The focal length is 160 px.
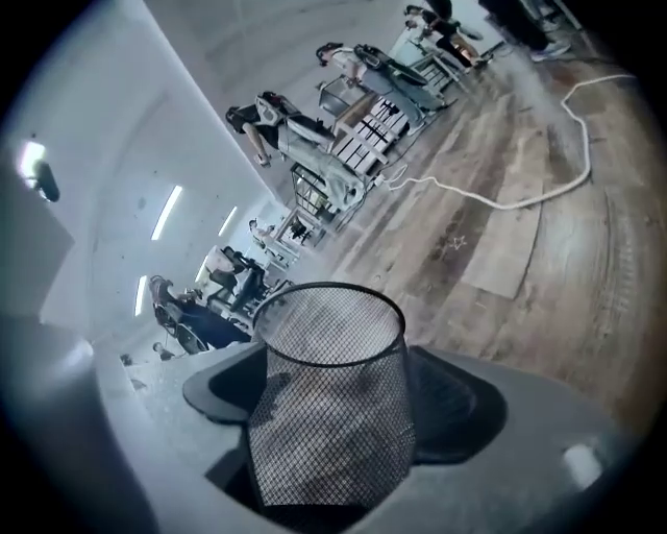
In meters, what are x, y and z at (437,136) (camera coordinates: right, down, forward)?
(0.645, -0.832, 0.717)

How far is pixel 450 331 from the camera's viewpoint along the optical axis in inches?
7.59

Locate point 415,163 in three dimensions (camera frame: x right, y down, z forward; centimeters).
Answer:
(46.6, -60.7, 75.9)

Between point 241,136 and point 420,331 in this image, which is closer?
point 420,331

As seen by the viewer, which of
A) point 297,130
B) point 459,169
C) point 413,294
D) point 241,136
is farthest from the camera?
point 241,136

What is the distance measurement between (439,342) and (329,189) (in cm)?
173.9

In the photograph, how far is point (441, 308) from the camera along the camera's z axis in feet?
0.75

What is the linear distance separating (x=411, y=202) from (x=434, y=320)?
1.557 feet

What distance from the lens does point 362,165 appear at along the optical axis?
237.9 cm

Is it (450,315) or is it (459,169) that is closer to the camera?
(450,315)

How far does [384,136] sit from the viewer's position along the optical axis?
7.854 ft

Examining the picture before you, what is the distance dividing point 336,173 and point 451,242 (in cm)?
140.1

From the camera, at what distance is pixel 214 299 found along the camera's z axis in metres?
1.55

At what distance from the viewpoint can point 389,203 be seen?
2.412ft

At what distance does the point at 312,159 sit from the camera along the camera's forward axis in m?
1.29

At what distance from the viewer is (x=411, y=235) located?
16.76 inches

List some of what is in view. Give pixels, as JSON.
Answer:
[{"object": "wastebasket", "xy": [327, 406]}]

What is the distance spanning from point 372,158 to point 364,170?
27.6 cm
